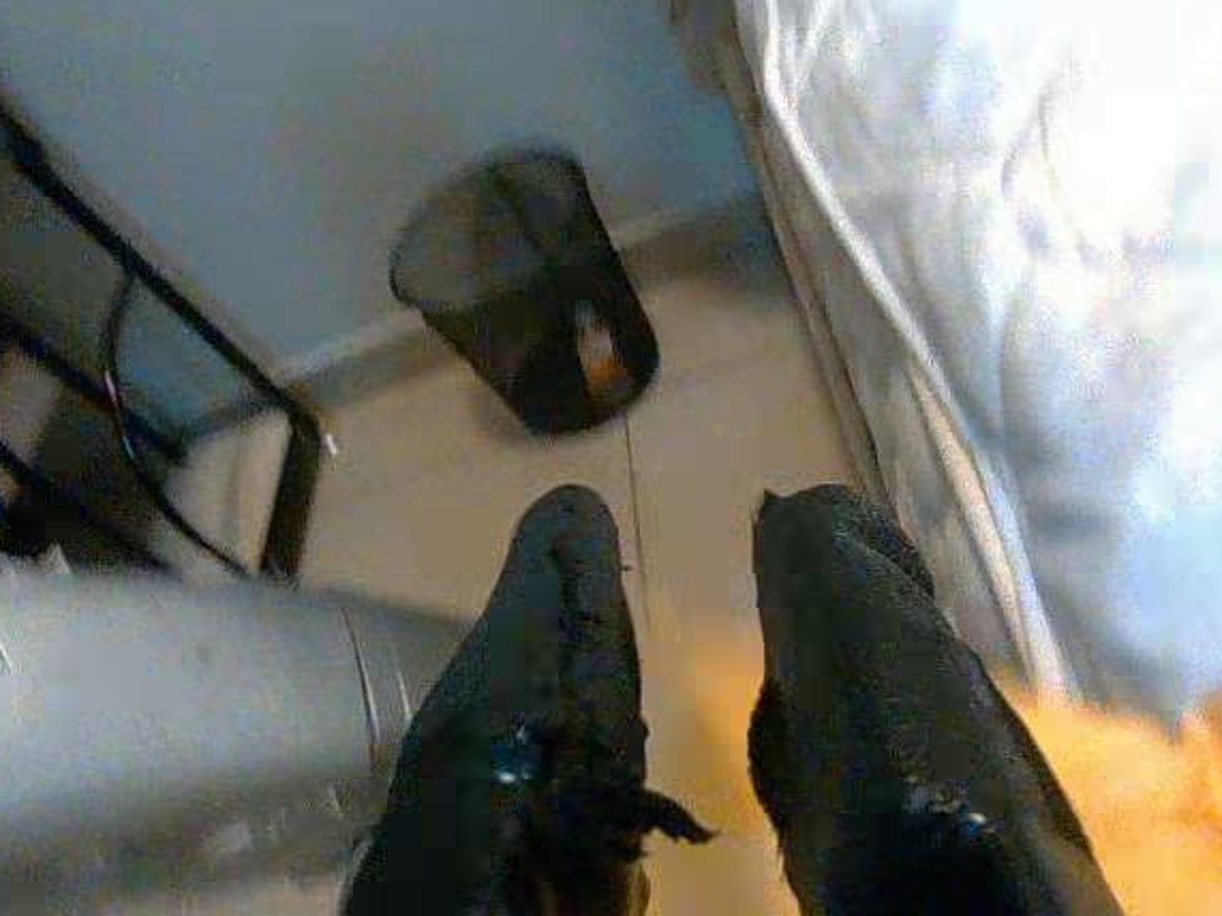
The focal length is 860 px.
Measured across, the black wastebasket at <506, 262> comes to 21.4 cm.
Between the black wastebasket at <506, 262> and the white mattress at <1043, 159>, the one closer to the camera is the white mattress.
